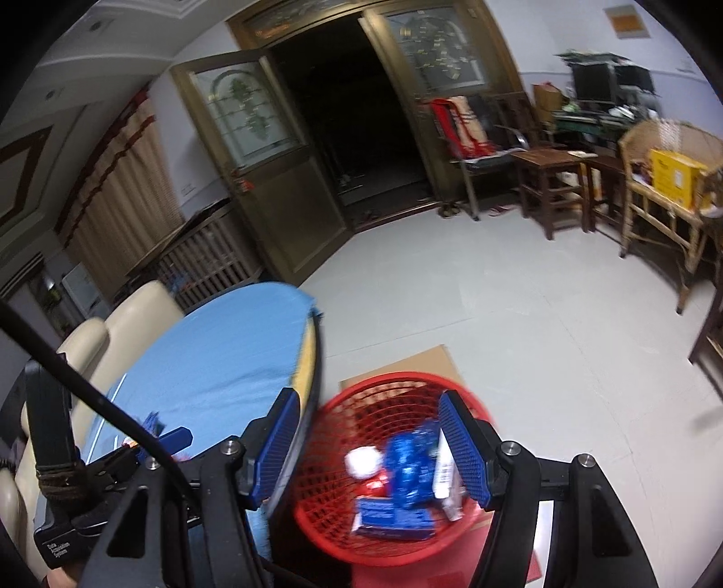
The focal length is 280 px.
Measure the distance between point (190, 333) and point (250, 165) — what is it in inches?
60.98

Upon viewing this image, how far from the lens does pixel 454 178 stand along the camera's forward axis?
218.1cm

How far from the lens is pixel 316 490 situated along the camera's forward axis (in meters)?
0.30

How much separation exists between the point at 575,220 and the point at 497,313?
1.08 m

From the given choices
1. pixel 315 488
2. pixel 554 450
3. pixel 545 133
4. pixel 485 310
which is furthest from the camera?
pixel 545 133

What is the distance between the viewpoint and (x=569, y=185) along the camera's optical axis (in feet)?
4.23

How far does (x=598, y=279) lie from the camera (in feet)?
3.27

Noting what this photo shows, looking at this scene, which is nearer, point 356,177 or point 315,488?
point 315,488

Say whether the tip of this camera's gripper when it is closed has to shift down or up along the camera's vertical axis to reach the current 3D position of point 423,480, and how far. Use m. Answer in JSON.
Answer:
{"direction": "down", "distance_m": 0.155}

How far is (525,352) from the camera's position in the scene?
93.0cm

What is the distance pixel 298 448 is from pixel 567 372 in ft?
3.07

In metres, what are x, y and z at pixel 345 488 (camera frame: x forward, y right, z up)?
(0.338, -0.028, -0.239)

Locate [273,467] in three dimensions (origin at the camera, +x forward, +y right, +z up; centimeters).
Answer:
(8.0, -3.1, -5.0)

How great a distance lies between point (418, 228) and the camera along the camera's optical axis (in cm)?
216.9

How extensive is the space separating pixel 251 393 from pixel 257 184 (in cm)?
182.6

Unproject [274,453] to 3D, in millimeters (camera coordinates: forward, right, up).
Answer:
(83, -31, -46)

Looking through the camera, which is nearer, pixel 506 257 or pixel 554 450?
pixel 554 450

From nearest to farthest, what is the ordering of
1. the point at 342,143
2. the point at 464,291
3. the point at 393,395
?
the point at 393,395
the point at 464,291
the point at 342,143

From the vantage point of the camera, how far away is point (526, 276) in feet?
4.07

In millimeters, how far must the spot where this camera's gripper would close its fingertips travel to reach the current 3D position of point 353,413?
271

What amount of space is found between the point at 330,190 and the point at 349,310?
131.1cm

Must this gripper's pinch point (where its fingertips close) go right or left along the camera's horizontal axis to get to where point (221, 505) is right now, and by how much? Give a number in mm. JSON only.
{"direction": "left", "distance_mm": 37}

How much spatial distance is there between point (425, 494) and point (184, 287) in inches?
106.21

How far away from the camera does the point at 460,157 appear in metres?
1.63

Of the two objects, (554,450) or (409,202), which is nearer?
(554,450)

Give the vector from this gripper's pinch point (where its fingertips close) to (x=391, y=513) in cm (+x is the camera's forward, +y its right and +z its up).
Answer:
(14.6, 3.0, -20.0)

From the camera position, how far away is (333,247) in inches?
94.64
